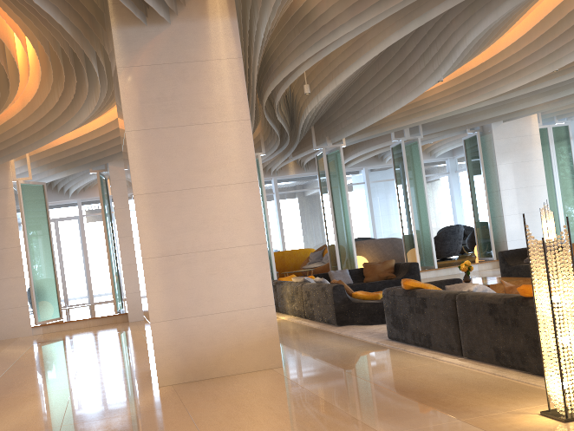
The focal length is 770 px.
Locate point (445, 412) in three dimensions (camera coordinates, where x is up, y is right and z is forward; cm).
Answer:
(-126, 101, 493)

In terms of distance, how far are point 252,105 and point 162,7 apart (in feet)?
20.1

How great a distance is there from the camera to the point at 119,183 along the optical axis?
16819mm

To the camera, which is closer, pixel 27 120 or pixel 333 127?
pixel 27 120

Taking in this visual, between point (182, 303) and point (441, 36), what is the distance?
563cm

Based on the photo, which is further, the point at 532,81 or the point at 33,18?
the point at 532,81

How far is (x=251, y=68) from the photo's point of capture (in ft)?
34.7

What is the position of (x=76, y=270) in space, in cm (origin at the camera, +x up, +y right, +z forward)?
(-171, -660, 2386)

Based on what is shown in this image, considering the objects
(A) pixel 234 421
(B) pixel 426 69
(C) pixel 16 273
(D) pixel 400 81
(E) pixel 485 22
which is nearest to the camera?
(A) pixel 234 421

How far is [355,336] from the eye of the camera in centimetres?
922

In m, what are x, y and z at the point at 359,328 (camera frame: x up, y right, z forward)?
(-1.47, 0.94, 10.00)

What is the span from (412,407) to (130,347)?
7011 millimetres

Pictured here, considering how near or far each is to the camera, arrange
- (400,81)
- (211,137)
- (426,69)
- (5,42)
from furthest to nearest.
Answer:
1. (400,81)
2. (426,69)
3. (5,42)
4. (211,137)

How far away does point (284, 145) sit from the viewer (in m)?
18.2

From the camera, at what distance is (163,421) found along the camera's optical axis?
5699 millimetres

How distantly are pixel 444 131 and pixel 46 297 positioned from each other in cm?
1061

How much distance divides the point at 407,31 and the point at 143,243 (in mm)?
4163

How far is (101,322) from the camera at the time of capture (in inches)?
662

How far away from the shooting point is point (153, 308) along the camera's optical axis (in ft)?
24.2

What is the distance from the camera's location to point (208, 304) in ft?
24.6

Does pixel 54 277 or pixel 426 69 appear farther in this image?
pixel 54 277

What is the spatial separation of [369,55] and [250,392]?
546cm

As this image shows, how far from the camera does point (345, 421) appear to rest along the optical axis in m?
5.02
